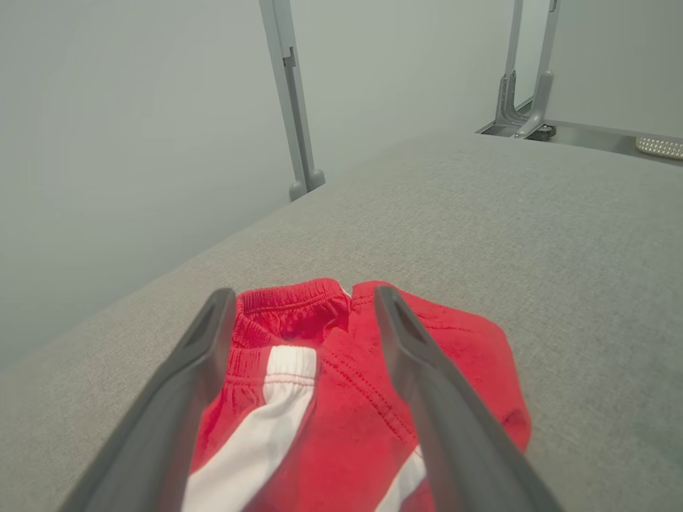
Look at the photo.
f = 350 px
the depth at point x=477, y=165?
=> 46.5 cm
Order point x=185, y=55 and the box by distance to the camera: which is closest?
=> I don't see any box in this image.
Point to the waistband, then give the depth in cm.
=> x=287, y=304, 23.8 cm
